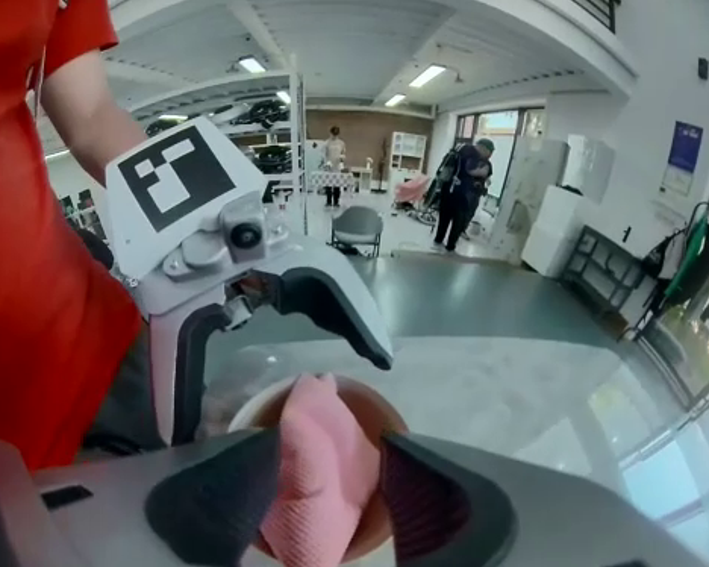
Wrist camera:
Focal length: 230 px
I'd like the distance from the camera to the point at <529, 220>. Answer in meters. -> I'd say 2.811 meters.
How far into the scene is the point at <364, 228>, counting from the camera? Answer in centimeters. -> Somewhere near 208.9 centimeters.
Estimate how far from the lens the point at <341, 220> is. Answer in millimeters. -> About 2023 millimeters from the camera.
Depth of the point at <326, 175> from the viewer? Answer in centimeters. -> The point at <326, 175> sits about 444.5 centimeters away.
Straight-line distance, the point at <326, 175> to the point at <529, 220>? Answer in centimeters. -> 359.0 centimeters
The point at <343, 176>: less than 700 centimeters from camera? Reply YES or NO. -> YES.
